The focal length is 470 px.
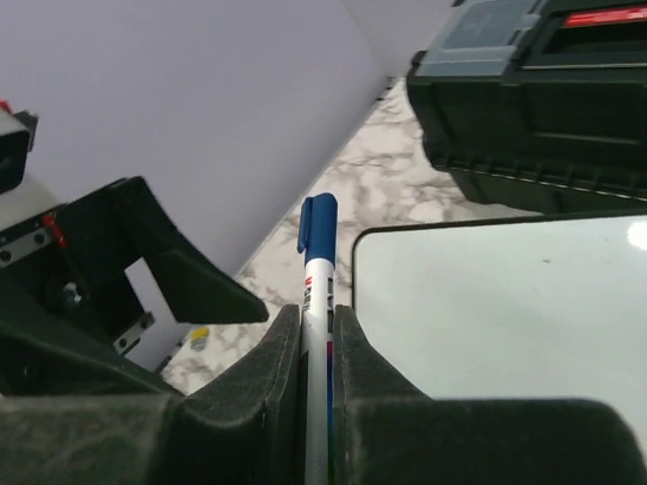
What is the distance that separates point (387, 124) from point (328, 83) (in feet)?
0.476

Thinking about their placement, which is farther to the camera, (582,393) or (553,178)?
(553,178)

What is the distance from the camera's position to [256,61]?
31.10 inches

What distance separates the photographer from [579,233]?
33.1 cm

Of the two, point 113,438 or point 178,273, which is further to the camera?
point 178,273

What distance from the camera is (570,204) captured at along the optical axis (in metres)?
0.484

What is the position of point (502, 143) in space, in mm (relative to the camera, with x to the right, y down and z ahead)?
(183, -101, 467)

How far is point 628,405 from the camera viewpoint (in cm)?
30.3

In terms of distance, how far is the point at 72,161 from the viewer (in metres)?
0.678

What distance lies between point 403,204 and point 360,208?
0.260 ft

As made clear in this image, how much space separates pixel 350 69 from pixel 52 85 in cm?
50.9

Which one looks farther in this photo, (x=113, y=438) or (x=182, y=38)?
(x=182, y=38)

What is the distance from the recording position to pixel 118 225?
0.286 meters

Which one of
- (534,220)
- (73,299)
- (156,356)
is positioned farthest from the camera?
(156,356)

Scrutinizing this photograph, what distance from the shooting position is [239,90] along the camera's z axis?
78.7cm

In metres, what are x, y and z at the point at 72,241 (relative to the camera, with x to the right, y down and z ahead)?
(-0.140, -0.001, 0.262)

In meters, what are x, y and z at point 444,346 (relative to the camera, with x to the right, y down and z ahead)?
(0.103, 0.088, 0.389)

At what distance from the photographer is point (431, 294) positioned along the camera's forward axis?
40.0 cm

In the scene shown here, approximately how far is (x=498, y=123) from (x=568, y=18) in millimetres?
107

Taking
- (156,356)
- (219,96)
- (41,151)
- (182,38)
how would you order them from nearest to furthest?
(41,151) → (182,38) → (219,96) → (156,356)

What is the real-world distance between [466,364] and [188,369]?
531mm

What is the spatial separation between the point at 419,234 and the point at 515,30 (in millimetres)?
227

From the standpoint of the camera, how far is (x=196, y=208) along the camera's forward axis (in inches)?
31.81
